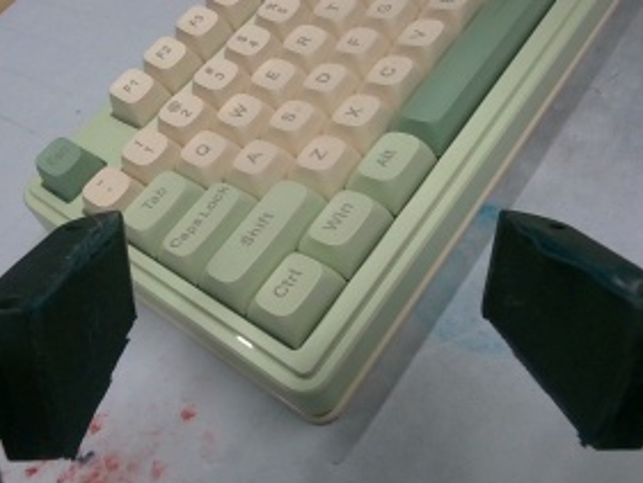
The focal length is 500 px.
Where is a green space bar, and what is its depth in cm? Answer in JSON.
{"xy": [456, 85], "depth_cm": 14.7}
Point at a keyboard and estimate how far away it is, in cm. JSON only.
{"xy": [296, 152], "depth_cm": 15.6}
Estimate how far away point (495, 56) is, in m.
0.151
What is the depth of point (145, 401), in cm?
15.7
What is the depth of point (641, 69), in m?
0.164
